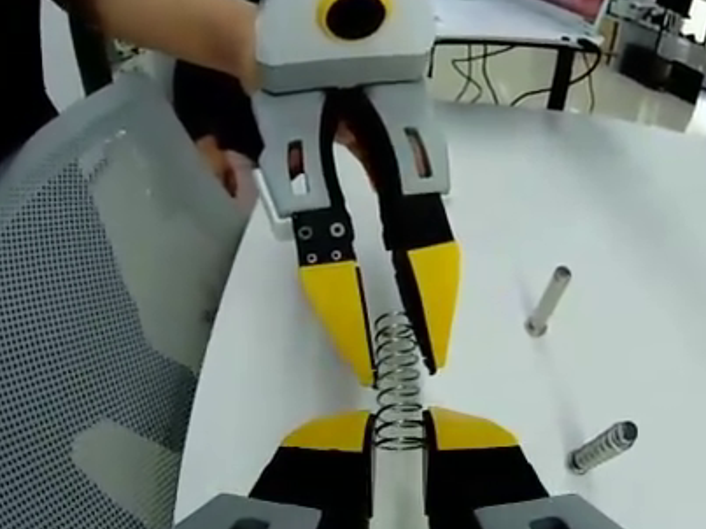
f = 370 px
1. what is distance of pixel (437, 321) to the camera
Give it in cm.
approx. 13.7 cm
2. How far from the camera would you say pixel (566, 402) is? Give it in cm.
approx. 19.3 cm
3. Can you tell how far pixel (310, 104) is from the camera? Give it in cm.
approx. 15.0 cm
